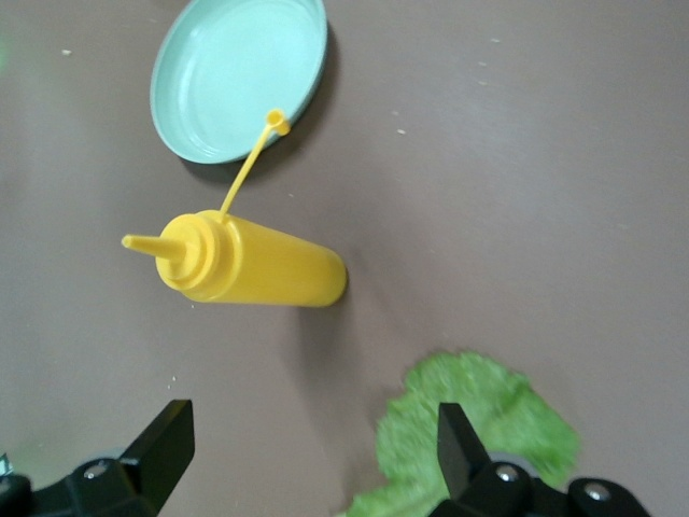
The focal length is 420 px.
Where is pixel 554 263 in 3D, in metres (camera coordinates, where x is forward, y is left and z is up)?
(0.269, -0.135, -0.002)

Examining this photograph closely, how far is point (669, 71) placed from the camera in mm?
262

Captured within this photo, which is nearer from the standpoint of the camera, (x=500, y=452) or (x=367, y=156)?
(x=500, y=452)

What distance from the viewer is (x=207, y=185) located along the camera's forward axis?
1.328 ft

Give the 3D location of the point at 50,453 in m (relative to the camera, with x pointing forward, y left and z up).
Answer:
(0.429, 0.308, -0.201)

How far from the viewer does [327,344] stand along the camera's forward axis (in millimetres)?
324

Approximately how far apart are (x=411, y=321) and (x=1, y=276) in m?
0.529

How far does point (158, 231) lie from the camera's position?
421 millimetres

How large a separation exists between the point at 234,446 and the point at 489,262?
251 millimetres

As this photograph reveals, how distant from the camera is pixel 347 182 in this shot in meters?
0.342

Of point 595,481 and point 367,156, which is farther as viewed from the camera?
point 367,156

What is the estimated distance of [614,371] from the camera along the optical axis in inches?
9.70

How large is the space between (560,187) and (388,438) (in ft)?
0.669

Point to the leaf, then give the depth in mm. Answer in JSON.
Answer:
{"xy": [497, 413], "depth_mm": 261}

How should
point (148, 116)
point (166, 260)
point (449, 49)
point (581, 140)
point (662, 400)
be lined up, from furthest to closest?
point (148, 116), point (449, 49), point (581, 140), point (662, 400), point (166, 260)

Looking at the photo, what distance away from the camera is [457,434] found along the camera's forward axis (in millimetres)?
124

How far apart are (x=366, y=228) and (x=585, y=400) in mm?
186

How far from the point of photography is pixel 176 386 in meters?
0.377
